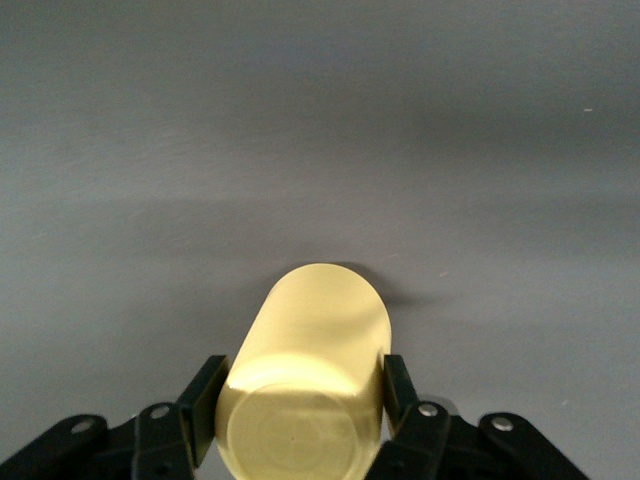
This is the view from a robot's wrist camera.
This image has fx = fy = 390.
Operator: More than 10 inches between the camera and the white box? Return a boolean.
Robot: The camera can't see the white box from here.
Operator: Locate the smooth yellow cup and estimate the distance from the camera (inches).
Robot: (305, 376), 4.6 inches
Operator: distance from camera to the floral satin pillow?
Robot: There isn't a floral satin pillow in this view.
